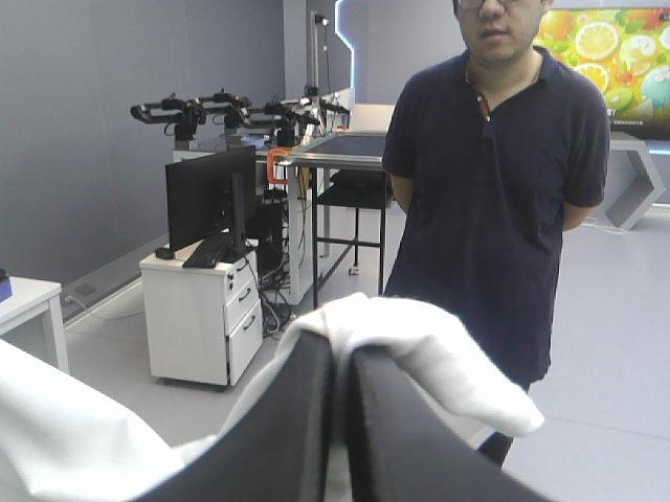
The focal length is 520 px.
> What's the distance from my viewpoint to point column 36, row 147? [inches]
107.1
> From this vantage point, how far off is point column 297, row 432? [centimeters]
7.6
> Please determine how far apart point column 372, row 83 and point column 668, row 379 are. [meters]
4.105
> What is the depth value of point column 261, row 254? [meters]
2.837
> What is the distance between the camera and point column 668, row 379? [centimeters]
240.1
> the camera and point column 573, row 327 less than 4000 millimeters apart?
yes
